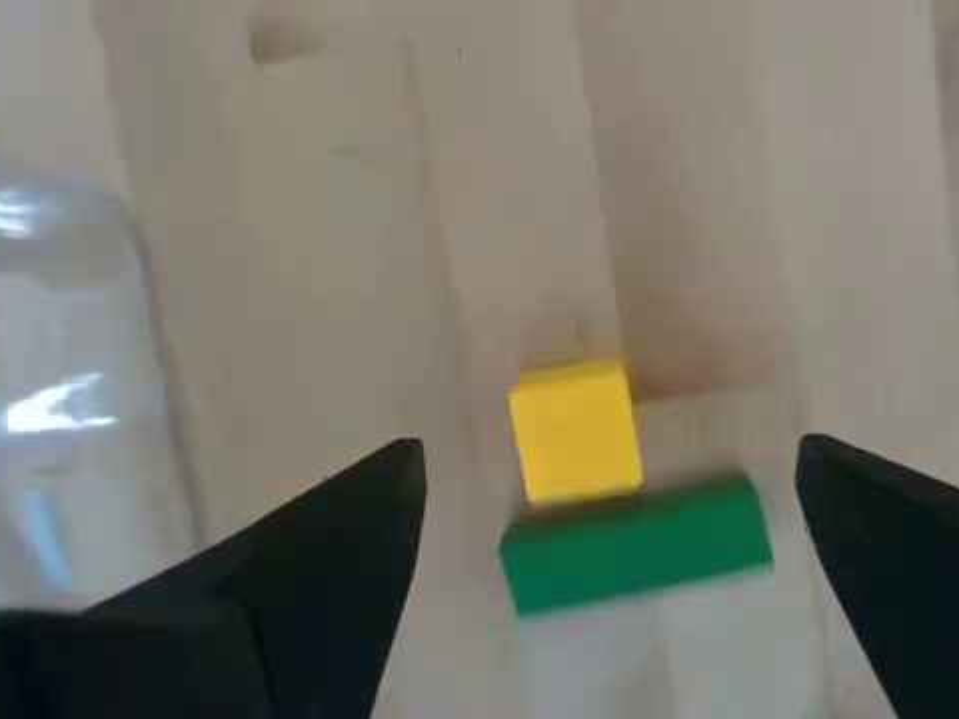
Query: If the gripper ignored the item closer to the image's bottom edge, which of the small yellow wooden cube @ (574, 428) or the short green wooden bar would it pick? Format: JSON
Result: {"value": "the small yellow wooden cube"}
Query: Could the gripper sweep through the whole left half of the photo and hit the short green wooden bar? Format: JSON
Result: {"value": "no"}
